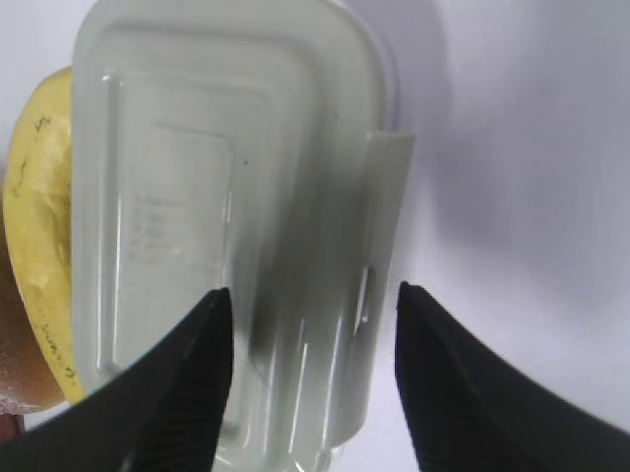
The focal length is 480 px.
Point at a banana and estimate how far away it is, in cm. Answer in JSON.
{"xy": [35, 191], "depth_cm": 20.3}
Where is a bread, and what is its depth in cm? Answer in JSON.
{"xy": [30, 388], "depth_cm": 22.4}
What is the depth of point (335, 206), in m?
0.114
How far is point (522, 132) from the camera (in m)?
0.144
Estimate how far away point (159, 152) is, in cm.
13.3
